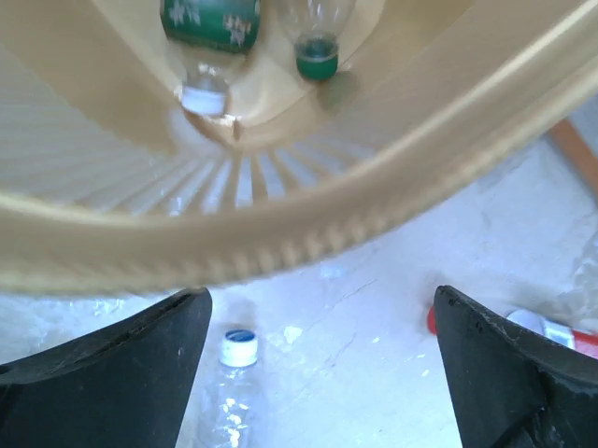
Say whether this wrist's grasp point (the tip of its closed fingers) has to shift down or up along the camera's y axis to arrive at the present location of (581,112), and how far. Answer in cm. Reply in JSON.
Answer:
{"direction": "up", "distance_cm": 13.6}

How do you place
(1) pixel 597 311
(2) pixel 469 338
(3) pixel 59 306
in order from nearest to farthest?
(2) pixel 469 338 → (3) pixel 59 306 → (1) pixel 597 311

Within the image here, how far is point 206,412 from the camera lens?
39.0cm

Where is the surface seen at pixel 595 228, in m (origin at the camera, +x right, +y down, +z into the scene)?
(0.317, 0.004, 0.397)

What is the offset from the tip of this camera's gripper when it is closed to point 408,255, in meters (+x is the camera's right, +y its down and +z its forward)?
(0.098, 0.005, 0.232)

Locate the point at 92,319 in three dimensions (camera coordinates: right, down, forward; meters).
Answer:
(-0.176, 0.082, 0.361)

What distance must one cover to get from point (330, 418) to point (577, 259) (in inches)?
12.36

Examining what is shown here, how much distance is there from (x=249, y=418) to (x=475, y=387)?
0.345 meters

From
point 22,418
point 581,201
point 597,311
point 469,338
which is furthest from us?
point 597,311

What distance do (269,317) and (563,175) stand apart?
32.5 cm

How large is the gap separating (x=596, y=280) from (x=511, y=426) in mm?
440

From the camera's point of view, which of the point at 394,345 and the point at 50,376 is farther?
the point at 394,345

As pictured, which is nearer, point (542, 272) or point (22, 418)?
point (22, 418)

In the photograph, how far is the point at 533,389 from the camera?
0.227 ft

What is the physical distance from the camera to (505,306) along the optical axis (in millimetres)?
403

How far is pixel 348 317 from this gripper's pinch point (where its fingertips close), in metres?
0.251

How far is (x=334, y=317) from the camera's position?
0.385 meters

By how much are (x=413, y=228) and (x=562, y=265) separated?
179 millimetres

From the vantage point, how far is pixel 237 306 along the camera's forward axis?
37.3 cm

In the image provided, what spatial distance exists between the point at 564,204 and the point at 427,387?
240mm

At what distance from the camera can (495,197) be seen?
0.377 m

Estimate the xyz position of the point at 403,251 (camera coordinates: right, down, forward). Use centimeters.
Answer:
(10.1, 2.6, 37.9)

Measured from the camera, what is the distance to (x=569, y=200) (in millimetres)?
387

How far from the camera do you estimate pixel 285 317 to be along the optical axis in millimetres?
380

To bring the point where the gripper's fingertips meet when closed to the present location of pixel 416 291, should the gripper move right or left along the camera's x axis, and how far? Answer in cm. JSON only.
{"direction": "right", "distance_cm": 10.8}

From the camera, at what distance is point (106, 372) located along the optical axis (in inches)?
3.40

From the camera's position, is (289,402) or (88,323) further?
(289,402)
